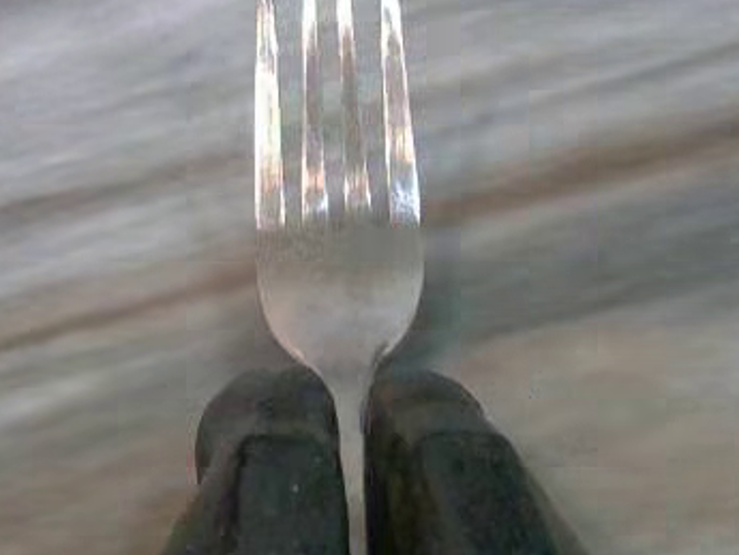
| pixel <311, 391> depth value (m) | 0.103 |
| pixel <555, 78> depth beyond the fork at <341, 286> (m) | 0.021 |
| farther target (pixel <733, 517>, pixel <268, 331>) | pixel <268, 331> |
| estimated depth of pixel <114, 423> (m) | 0.109 |
